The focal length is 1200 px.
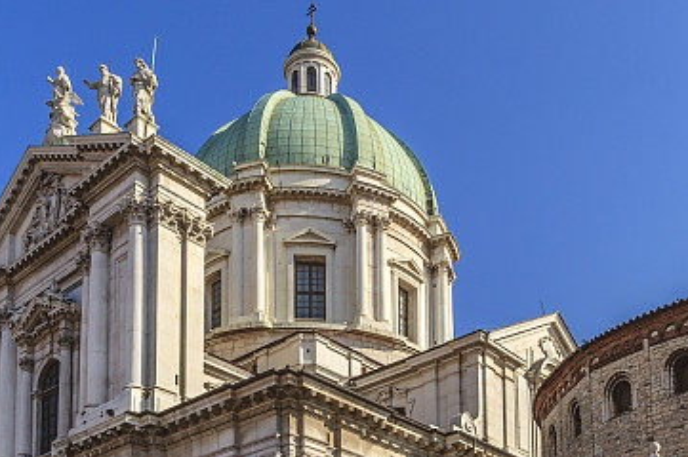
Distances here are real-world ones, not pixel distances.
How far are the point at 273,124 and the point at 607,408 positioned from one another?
86.8 feet

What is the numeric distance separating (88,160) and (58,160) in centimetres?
187

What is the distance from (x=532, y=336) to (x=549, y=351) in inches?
67.9

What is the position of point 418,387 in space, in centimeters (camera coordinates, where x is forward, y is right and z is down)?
(4437, 277, 593)

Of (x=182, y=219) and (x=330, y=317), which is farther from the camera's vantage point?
(x=330, y=317)

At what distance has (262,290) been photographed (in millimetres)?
48757

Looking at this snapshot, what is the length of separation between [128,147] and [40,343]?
9.13m

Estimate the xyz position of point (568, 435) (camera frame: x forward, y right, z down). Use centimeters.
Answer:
(3373, 643, 591)

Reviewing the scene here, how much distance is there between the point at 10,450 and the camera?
4406 cm

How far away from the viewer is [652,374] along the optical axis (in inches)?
1184

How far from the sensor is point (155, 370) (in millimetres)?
37075

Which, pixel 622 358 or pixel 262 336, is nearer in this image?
pixel 622 358

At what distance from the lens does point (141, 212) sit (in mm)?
38591

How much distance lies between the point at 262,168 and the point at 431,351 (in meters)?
12.1

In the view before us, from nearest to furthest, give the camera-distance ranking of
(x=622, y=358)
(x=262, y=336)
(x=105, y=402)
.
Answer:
(x=622, y=358) < (x=105, y=402) < (x=262, y=336)

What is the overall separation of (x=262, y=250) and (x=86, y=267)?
9797 mm

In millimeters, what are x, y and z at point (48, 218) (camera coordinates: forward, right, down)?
(44484, -10701, -336)

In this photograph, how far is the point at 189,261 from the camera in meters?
39.5

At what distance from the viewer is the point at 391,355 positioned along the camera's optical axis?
4896 centimetres

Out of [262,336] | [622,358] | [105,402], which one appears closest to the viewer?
[622,358]

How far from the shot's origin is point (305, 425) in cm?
3403

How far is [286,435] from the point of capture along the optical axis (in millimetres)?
33453

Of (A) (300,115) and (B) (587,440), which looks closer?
(B) (587,440)
